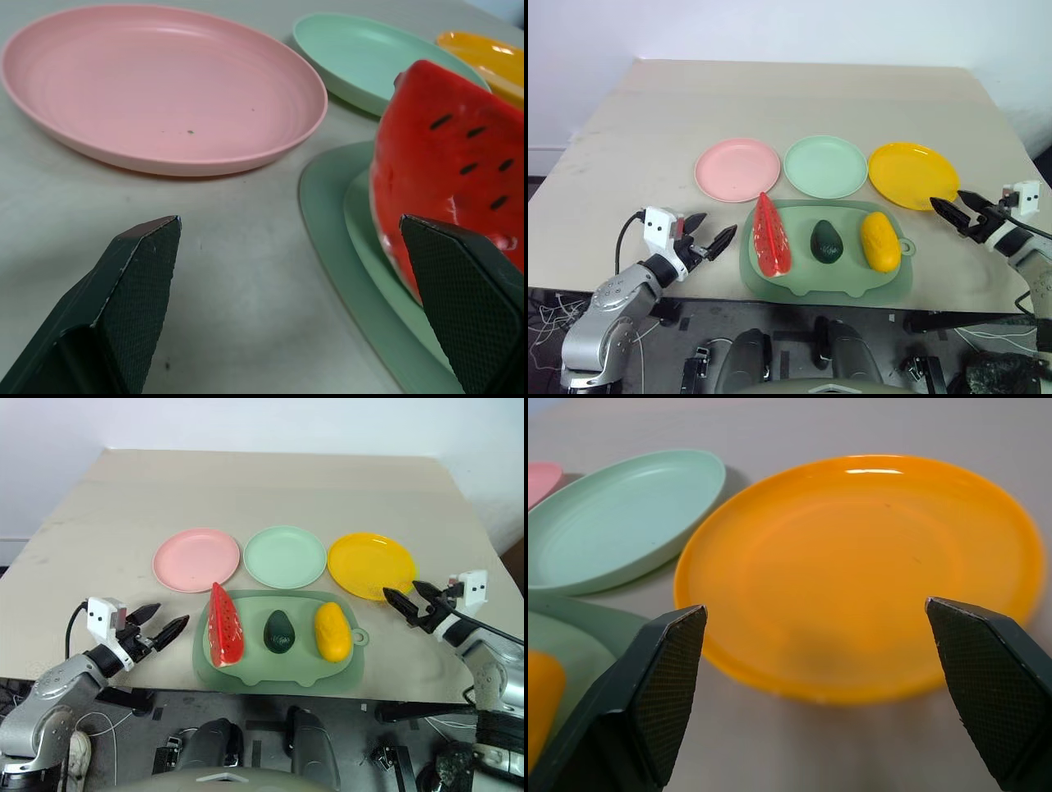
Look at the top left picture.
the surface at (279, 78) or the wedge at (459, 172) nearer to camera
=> The wedge at (459, 172)
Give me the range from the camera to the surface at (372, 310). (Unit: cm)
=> 14.2 cm
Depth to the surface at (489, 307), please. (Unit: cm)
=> 6.1 cm
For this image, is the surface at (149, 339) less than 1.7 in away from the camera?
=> No
